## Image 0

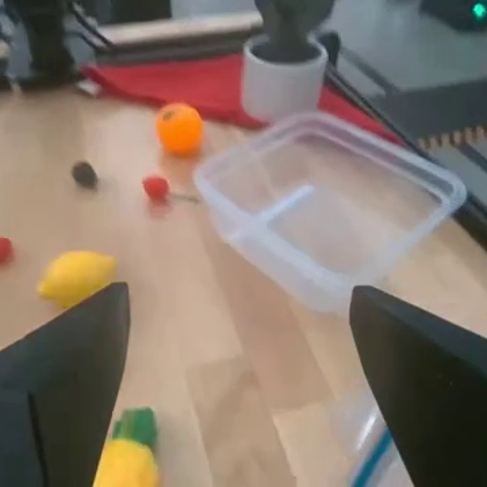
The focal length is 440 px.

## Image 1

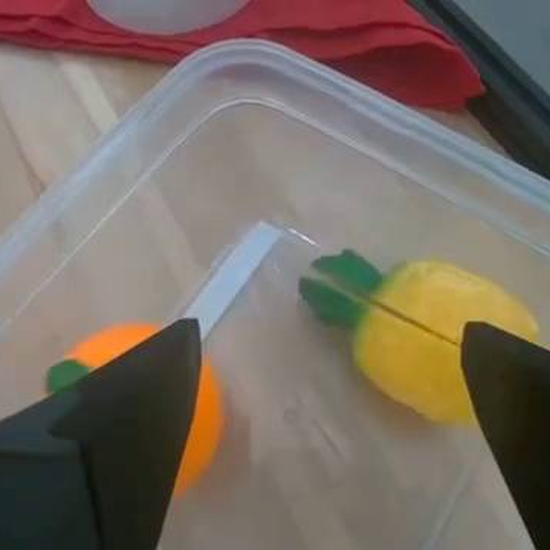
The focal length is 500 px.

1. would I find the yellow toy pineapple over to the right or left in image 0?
left
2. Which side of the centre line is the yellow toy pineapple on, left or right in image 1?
right
